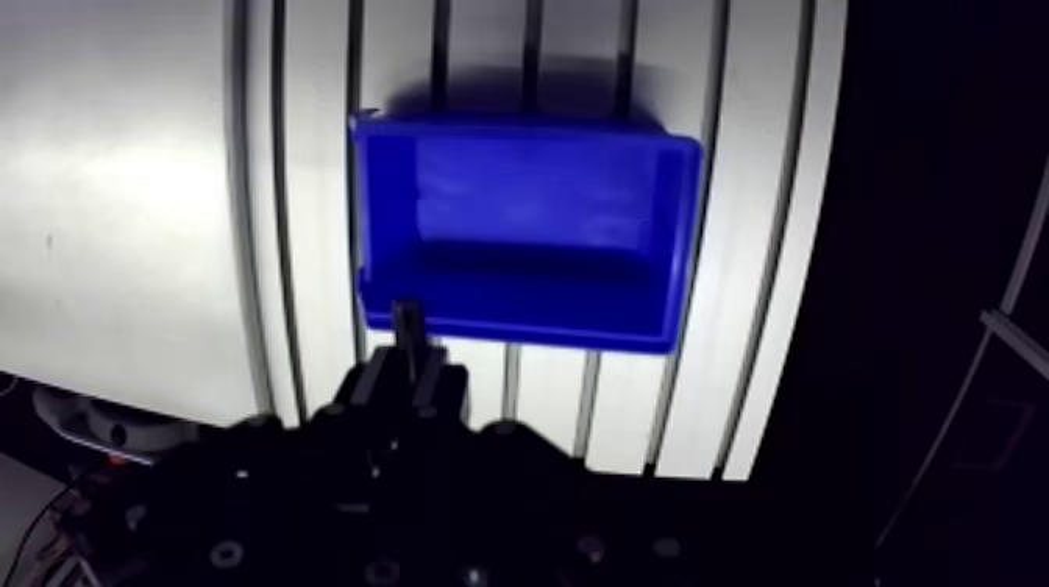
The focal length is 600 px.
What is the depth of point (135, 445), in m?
0.414
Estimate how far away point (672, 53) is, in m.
0.291
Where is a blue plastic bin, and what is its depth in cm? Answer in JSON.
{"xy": [529, 211], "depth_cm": 33.5}
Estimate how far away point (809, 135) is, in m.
0.300
